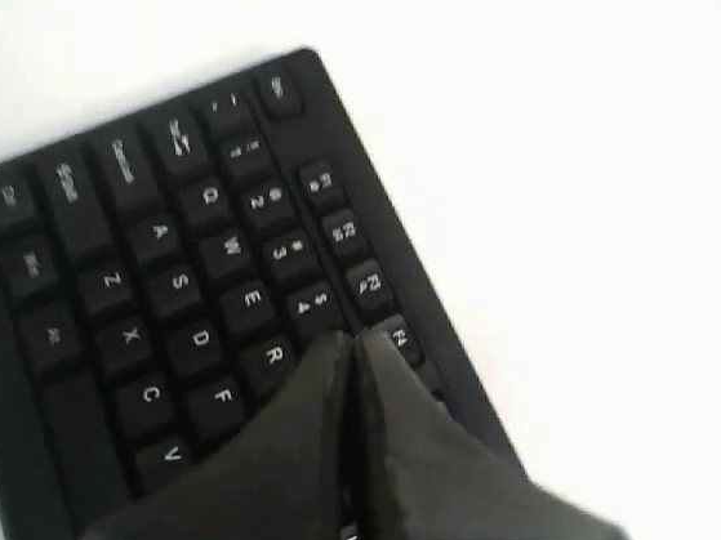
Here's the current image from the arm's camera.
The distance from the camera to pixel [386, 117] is 23.4 cm.
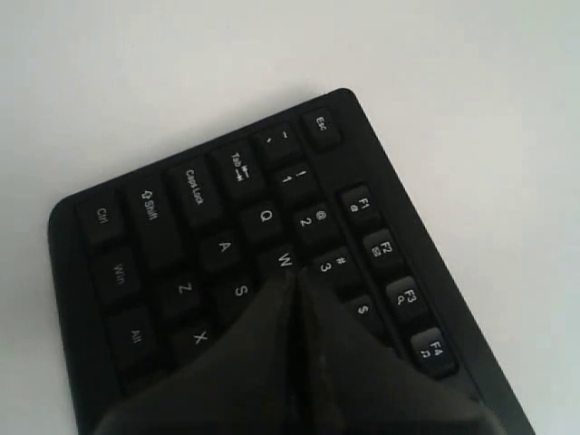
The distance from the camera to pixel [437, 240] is 18.3 cm.
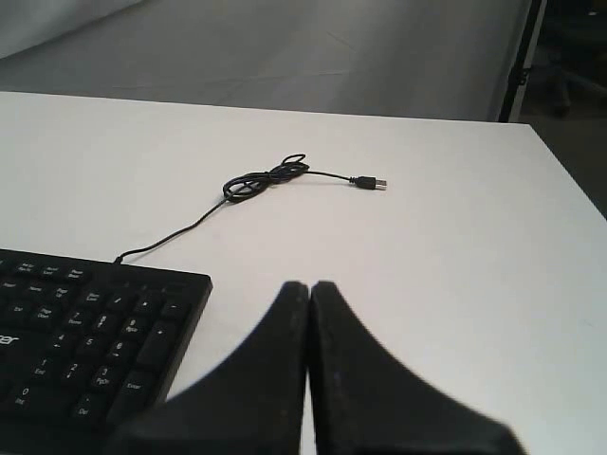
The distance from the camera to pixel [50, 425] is 24.2 cm.
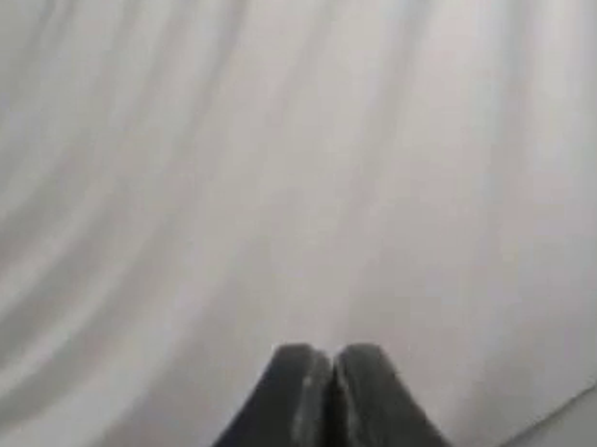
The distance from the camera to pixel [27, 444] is 134.0 cm.
